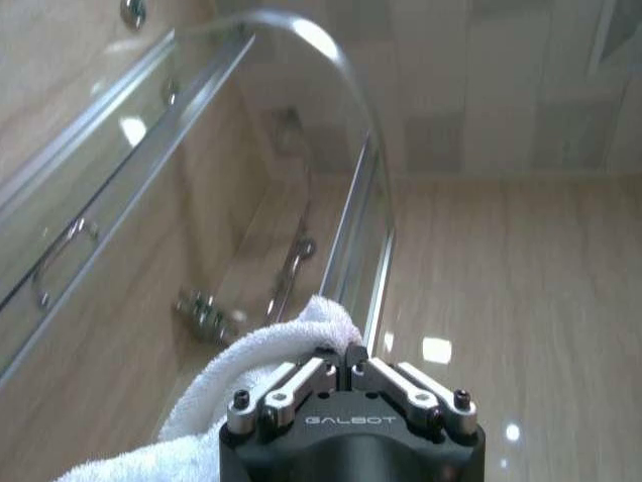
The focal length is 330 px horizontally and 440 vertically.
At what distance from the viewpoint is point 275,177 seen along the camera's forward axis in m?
2.114

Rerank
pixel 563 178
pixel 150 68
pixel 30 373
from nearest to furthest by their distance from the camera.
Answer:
1. pixel 30 373
2. pixel 150 68
3. pixel 563 178

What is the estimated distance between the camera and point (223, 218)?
1730mm

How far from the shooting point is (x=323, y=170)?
195.1 centimetres

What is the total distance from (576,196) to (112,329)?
6.370ft

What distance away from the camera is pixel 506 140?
4.969 ft

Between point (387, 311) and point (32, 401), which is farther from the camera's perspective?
point (387, 311)

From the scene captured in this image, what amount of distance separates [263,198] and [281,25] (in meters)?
0.994

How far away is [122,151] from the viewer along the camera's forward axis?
43.88 inches

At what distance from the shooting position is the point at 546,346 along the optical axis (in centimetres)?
111.9

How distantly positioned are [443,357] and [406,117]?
87.8 centimetres

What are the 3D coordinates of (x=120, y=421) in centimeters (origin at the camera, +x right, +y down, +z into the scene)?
(-74.9, 50.8, 122.3)

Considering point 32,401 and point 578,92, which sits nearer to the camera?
point 32,401

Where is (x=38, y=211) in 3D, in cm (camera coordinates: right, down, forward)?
(-81.1, -6.3, 95.0)

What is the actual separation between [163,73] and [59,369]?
88.5 centimetres

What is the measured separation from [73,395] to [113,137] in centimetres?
65.8

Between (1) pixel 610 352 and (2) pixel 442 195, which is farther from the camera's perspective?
(2) pixel 442 195

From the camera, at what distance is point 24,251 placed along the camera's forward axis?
0.924 meters

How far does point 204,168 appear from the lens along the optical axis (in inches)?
62.64

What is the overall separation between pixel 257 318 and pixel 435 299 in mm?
793

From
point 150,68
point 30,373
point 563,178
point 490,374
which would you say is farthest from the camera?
point 563,178

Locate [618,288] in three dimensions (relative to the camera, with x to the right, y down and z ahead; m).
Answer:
(1.077, 0.128, 1.164)

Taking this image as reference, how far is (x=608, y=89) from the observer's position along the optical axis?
1278mm
